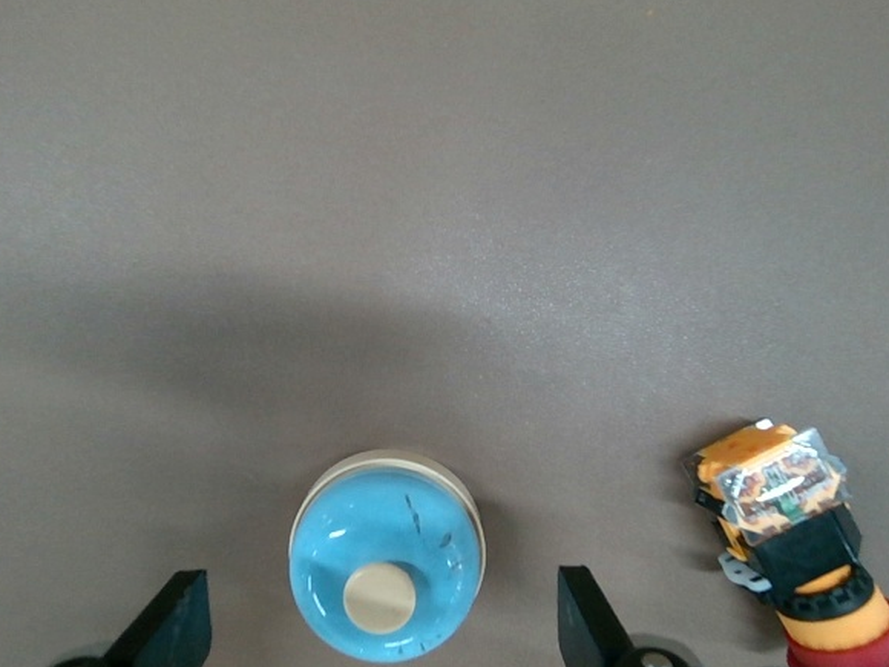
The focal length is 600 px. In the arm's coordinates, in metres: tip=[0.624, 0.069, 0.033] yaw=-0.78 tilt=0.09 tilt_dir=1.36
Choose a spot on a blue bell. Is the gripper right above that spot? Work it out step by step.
Blue bell: at (385, 555)
Going straight down, the gripper lands at: (382, 578)
Gap right in the image ~ 0.001 m
Gap up in the image ~ 0.006 m
Image right, in the arm's axes = (cos(yaw), sin(yaw)) = (cos(-0.78), sin(-0.78)) = (0.711, -0.703)
Image up, in the arm's axes = (-sin(yaw), cos(yaw)) = (0.703, 0.711)
Move = gap right * image right + gap up * image up = 0.001 * (0.711, -0.703) + 0.006 * (0.703, 0.711) = (0.005, 0.004) m
Target = tip + move = (0.624, 0.069) + (0.005, 0.004) = (0.629, 0.073) m
Distance to move = sqrt(0.005**2 + 0.004**2) = 0.006 m
Lined up (within 0.02 m)? 0.006 < 0.02, so yes
